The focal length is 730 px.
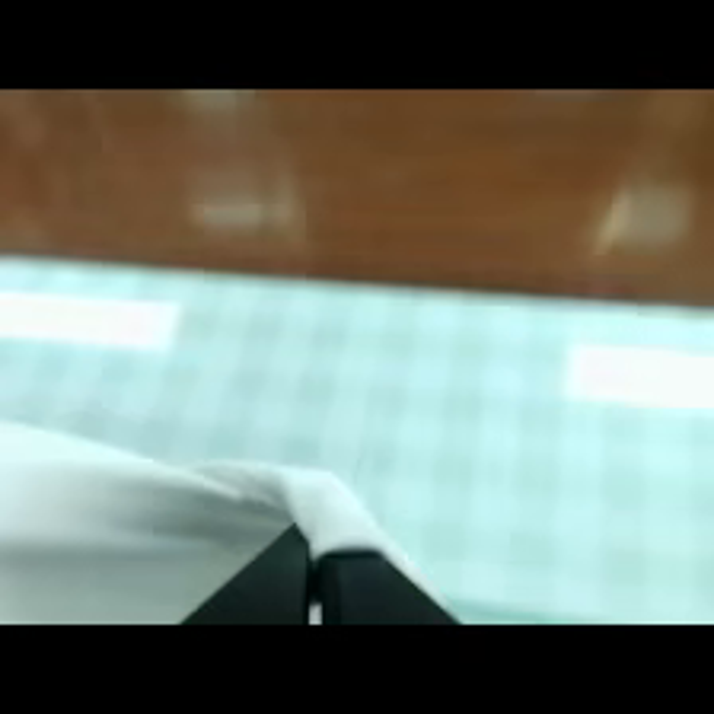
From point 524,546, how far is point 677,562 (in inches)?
4.98

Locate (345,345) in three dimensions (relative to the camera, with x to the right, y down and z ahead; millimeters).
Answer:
(40, -57, 815)

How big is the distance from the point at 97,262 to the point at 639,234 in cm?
64.6

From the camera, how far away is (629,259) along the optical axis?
81.8cm

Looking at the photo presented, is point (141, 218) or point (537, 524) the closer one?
point (537, 524)

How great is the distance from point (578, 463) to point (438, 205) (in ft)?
1.090

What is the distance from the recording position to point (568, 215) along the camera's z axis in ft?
2.689

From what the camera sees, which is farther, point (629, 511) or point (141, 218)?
point (141, 218)

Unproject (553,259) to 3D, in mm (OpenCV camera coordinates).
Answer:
(282, -159, 850)

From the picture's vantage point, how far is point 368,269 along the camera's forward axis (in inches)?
34.21

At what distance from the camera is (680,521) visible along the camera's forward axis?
0.656 m

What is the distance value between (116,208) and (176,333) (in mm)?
198

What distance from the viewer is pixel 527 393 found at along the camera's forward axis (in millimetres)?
750

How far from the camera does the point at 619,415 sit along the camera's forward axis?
0.723 metres

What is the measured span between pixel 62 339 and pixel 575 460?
1.938 feet

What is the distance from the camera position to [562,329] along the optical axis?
2.585ft

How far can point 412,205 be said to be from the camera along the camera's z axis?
838 mm

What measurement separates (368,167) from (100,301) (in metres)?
0.360

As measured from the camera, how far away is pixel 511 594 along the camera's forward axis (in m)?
0.640

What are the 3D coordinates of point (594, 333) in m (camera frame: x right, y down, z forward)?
(0.304, -0.068, 0.780)
